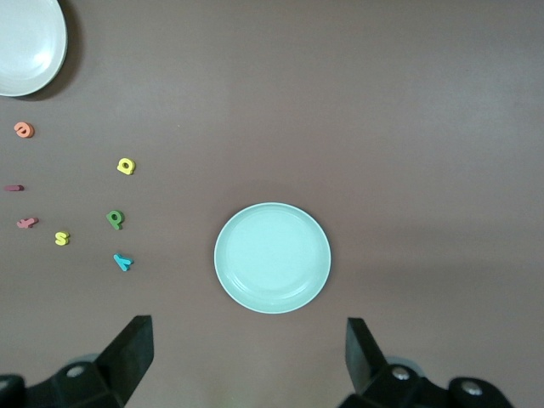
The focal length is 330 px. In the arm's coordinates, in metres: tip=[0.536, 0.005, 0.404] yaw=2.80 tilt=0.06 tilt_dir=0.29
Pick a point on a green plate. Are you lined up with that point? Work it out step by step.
Green plate: pixel (272, 257)
Going straight down, the gripper lands at: (277, 205)
Offset right in the image ≈ -0.010 m
Offset up in the image ≈ -0.097 m
Image right, in the arm's axes = (cos(yaw), sin(yaw)) = (cos(2.80), sin(2.80)) = (-0.942, 0.335)
Image up, in the arm's axes = (-sin(yaw), cos(yaw)) = (-0.335, -0.942)
Move = offset right * image right + offset up * image up = -0.010 * (-0.942, 0.335) + (-0.097) * (-0.335, -0.942) = (0.042, 0.088) m
Goal = tip + move = (0.536, 0.005) + (0.042, 0.088) = (0.578, 0.093) m
Distance to move = sqrt(0.042^2 + 0.088^2) = 0.098 m
Lined up (within 0.02 m)? 0.098 >= 0.02, so no
